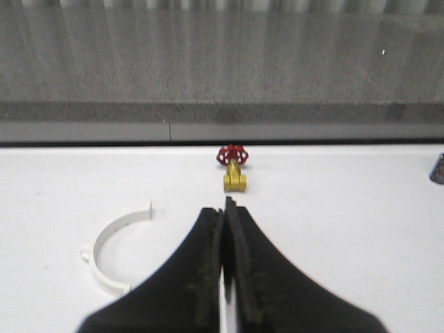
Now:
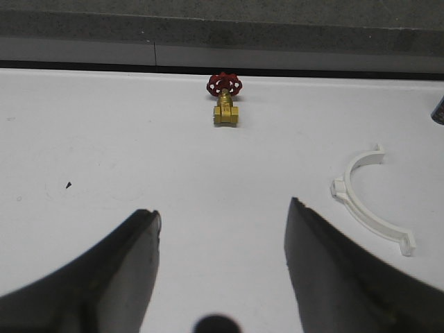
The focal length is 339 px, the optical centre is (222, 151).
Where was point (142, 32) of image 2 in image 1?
[159, 114]
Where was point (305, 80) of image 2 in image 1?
[307, 149]
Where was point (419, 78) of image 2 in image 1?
[414, 144]
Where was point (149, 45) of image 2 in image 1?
[165, 124]
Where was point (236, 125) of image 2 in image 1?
[244, 191]
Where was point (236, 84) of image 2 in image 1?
[244, 155]
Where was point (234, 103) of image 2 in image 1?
[242, 171]
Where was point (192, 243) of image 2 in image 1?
hidden
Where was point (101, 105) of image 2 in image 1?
[121, 179]
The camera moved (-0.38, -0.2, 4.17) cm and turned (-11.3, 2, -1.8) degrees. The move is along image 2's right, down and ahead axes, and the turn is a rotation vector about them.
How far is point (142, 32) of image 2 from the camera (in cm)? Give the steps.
Match in image 1: (159, 114)
Lens distortion: small
Corrected for the turn = (159, 114) rotated by (11.3, -2, 1.8) degrees = (146, 41)
Shift in y = 41 - 32 = 9 px, too small to triangulate
Depth by eye: about 50.1 cm
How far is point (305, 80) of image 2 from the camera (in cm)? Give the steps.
Match in image 1: (307, 149)
Lens distortion: small
Corrected for the turn = (307, 149) rotated by (11.3, -2, 1.8) degrees = (297, 84)
Shift in x = 297 - 305 = -8 px, too small to triangulate
Depth by eye: about 57.0 cm
